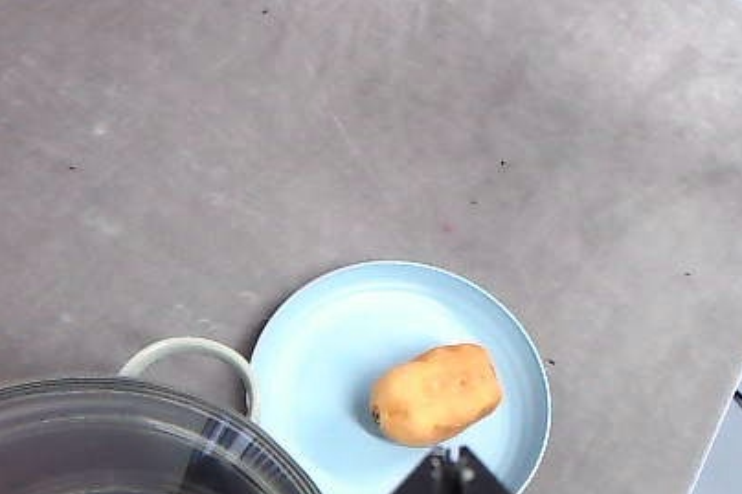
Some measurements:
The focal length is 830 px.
Q1. What is the real-world size of the potato seen at (432, 395) at its longest? Answer in a sentence.
A1. Measured along its longest side, the potato seen at (432, 395) is about 8.8 cm.

Q2. Hey, which is nearer the camera, the lid seen at (125, 489) or the plate seen at (327, 349)? Answer in a sentence.
A2. Of the lid seen at (125, 489) and the plate seen at (327, 349), nearest the camera position is the lid.

Q3. The potato seen at (432, 395) — how wide is it in reality? Answer in a sentence.
A3. The physical width of the potato seen at (432, 395) comes out to 5.8 cm.

